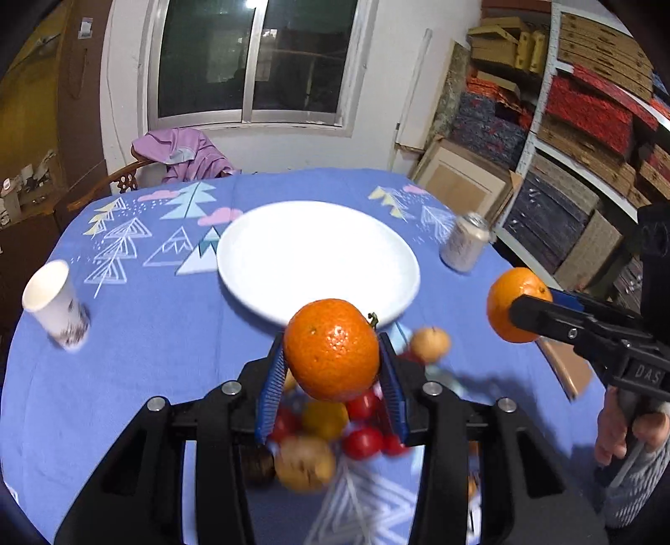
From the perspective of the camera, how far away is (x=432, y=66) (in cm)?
104.1

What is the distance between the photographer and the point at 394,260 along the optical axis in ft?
1.188

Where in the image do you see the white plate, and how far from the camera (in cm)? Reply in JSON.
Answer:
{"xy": [251, 268], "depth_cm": 31.6}

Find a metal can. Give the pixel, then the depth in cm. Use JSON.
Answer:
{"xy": [465, 247], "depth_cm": 36.7}

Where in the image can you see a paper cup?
(55, 304)

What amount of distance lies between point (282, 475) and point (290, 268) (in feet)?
0.807

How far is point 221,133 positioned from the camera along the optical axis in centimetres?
108.8

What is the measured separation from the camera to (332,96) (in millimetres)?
1226

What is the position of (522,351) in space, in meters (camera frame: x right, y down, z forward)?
(0.277, 0.109, 0.285)

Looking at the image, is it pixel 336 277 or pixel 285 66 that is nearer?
pixel 336 277

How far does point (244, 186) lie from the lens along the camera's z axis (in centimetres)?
49.0

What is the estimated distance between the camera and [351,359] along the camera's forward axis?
0.094m

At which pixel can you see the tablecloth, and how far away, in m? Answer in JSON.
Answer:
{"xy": [138, 336], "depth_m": 0.220}

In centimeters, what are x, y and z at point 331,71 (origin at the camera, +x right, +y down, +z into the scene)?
(0.4, -115.2, 111.8)

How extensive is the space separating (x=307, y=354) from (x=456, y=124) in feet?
5.841

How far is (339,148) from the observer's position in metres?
1.353

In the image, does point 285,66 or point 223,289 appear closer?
point 223,289

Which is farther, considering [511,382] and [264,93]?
[264,93]

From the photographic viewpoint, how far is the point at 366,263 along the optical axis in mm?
365

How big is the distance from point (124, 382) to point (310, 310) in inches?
8.88

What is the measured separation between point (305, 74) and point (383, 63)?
442 millimetres
